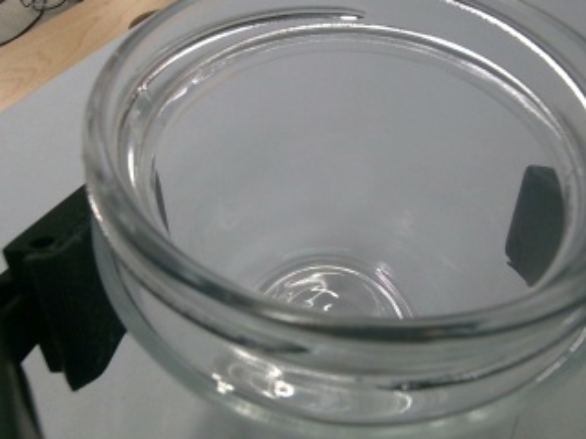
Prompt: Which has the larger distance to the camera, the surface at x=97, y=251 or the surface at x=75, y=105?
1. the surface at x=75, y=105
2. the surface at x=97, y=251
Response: 1

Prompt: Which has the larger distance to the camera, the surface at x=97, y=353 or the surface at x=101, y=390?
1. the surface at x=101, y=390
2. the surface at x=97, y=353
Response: 1

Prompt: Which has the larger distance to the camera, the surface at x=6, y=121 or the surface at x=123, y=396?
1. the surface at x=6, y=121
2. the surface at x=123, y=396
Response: 1

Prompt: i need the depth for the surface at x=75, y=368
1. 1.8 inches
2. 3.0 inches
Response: 2

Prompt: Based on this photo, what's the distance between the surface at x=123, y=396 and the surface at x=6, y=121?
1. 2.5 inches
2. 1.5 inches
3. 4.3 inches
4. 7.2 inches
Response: 4

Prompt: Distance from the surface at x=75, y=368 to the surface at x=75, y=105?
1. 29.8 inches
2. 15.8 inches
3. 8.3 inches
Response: 3

